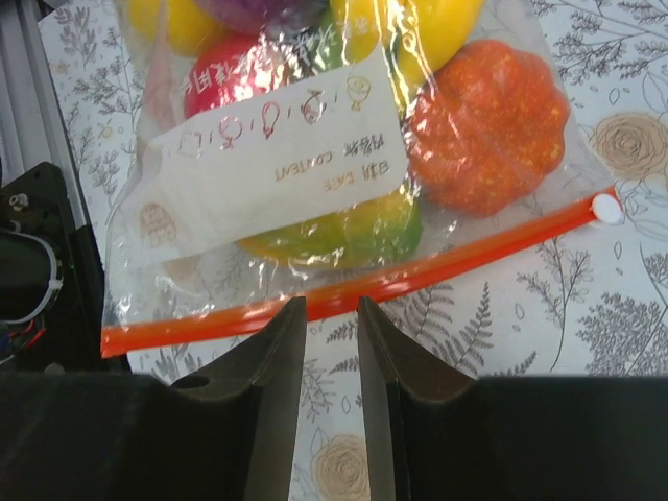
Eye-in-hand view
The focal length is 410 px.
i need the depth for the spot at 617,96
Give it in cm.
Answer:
22.9 cm
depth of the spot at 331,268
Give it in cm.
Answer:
18.9 cm
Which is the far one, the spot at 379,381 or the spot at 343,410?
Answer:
The spot at 343,410
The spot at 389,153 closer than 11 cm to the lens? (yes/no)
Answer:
No
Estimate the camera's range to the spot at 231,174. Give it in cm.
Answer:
16.2 cm
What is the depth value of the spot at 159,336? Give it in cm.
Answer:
18.4 cm
